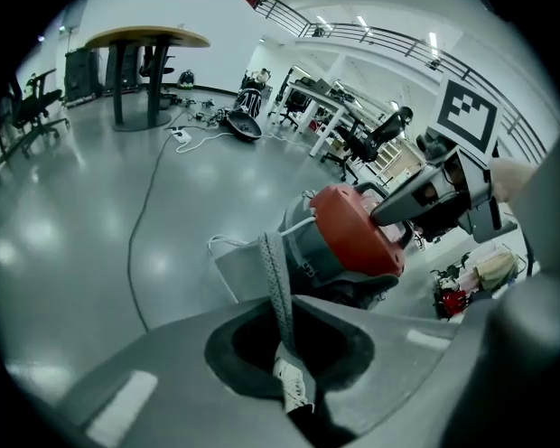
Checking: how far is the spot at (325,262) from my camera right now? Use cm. ~19.3 cm
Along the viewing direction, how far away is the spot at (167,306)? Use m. ~0.312 m
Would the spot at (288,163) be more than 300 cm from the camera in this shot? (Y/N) N
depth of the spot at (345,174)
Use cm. ~161.3 cm
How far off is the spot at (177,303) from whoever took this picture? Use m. ~0.332 m
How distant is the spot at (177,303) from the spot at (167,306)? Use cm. ~3.4 cm
